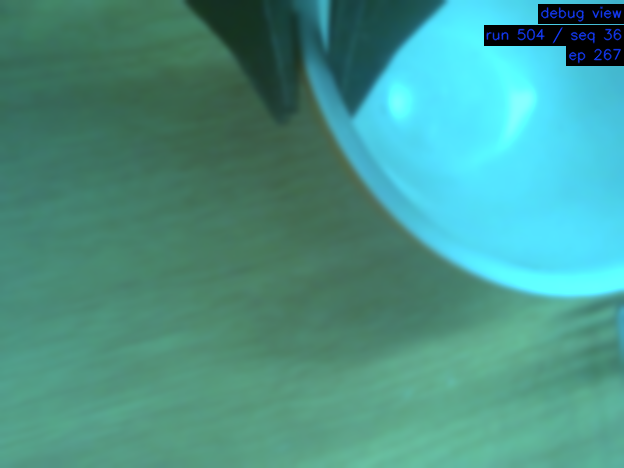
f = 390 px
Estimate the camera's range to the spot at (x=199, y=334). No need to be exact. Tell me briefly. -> Approximately 15 cm.
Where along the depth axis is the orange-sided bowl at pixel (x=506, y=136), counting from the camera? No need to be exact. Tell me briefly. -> Its depth is about 13 cm.
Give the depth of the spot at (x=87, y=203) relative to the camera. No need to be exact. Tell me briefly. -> Looks like 14 cm.
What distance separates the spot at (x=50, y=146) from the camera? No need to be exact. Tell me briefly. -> 14 cm, roughly.
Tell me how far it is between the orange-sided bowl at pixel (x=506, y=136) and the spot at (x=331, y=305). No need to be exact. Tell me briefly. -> Estimated: 9 cm.
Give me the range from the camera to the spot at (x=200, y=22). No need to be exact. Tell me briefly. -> It's roughly 14 cm from the lens.
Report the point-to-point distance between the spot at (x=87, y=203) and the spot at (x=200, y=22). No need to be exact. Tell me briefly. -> Approximately 8 cm.
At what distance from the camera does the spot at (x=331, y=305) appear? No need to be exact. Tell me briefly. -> It's roughly 16 cm from the lens.
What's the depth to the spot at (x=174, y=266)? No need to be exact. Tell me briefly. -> I'd say 15 cm.
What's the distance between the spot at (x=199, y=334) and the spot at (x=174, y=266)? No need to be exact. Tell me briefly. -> It comes to 3 cm.
